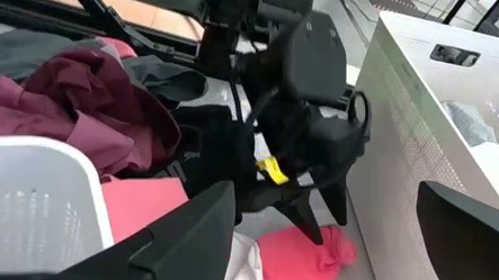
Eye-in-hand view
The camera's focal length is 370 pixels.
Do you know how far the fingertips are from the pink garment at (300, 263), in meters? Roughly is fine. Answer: 0.31 m
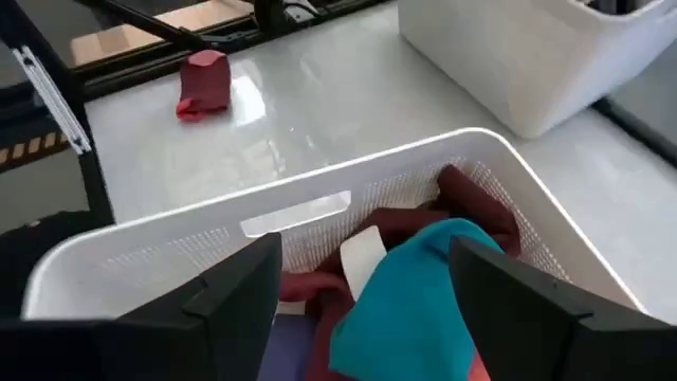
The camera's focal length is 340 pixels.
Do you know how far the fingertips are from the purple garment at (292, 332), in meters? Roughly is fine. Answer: 0.24 m
